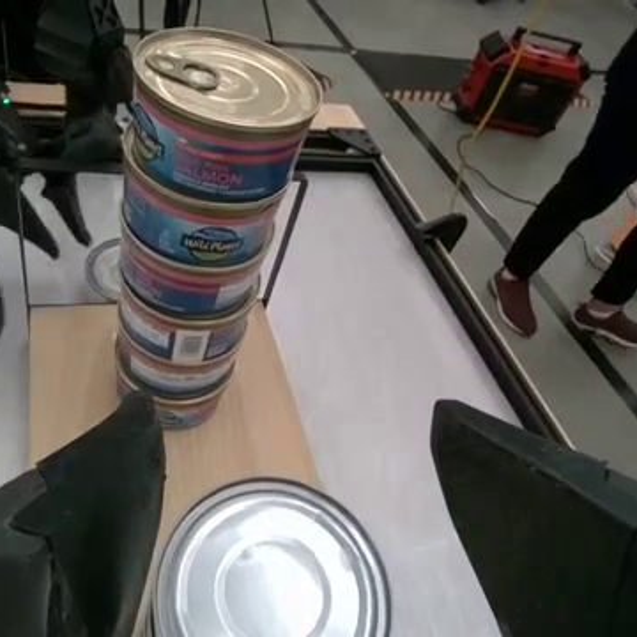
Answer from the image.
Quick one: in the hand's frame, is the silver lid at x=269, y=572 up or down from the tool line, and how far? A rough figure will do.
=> 11 cm down
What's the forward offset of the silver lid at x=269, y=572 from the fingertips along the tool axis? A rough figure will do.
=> approximately 7 cm
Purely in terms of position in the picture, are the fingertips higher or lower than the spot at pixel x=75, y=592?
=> higher
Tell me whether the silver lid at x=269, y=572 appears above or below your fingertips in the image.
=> below
